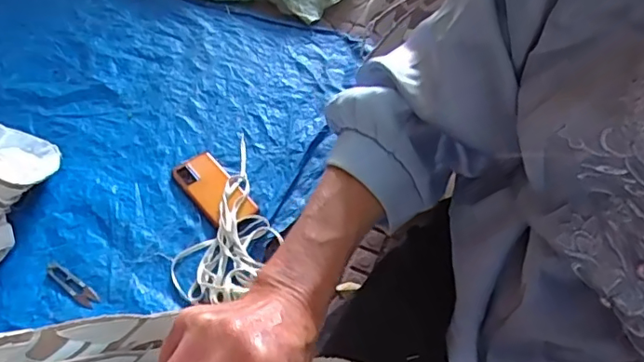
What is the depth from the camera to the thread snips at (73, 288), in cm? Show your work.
Edge pixels: (49, 264), (97, 303)
Real size across the line of sight ≈ 9.2 cm
Size in the image = √((97 − 49)² + (303 − 264)²) = 62 px
Focal length ≈ 520 px
Distance from the camera = focal length × real size ÷ size in the image = 520 × 9.2 ÷ 62 = 77.2 cm
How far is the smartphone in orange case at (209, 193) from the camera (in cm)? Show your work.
Edge pixels: (187, 160), (239, 220)
Real size across the line of sight ≈ 13.4 cm
Size in the image = √((239 − 187)² + (220 − 160)²) = 79 px
Distance from the camera = focal length × real size ÷ size in the image = 520 × 13.4 ÷ 79 = 88.2 cm
